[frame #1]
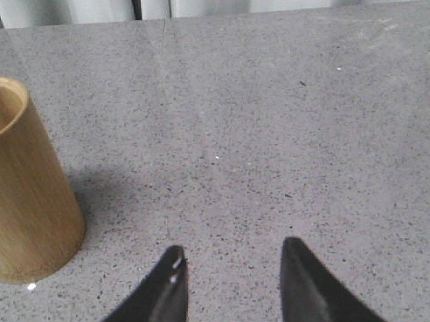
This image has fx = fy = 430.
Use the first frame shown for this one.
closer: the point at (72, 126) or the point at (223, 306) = The point at (223, 306)
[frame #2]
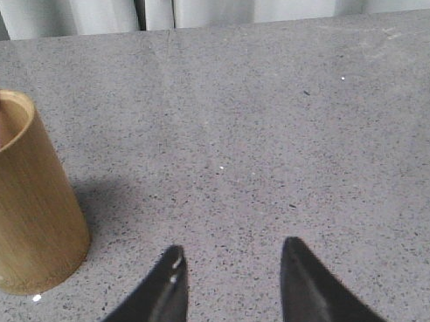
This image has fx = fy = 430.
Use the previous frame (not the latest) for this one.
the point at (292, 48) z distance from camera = 54.7 cm
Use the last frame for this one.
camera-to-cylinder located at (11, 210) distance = 26.5 cm
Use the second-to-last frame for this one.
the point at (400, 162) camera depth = 38.8 cm
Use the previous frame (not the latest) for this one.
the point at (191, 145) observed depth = 42.4 cm
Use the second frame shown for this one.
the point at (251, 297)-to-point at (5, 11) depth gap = 30.4 cm
